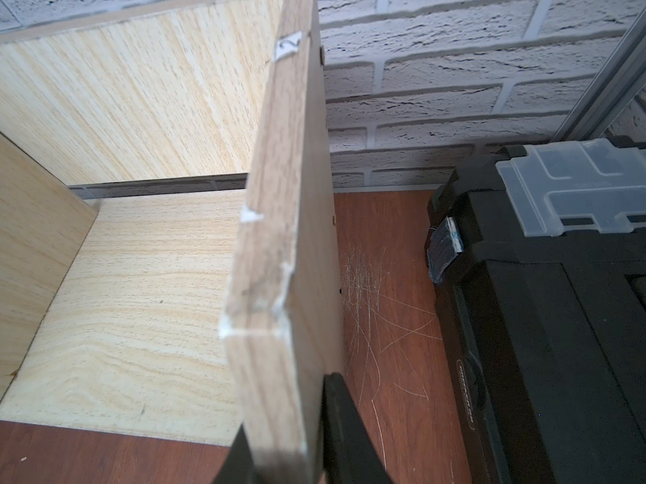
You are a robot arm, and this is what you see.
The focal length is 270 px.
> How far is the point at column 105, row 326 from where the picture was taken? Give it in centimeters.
The range from the camera to the point at column 105, row 326 is 16.0 centimetres.
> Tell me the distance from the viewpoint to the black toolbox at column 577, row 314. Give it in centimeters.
In camera coordinates, the black toolbox at column 577, row 314 has a depth of 20.7 centimetres.
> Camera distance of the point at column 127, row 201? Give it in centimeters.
The point at column 127, row 201 has a depth from the camera of 20.9 centimetres.
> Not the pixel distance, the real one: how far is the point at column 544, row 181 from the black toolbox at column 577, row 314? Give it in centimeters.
The distance separating the point at column 544, row 181 and the black toolbox at column 577, row 314 is roughly 11.3 centimetres.
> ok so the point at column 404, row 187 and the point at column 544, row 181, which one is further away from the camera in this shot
Of the point at column 404, row 187 and the point at column 544, row 181, the one farther from the camera is the point at column 404, row 187.
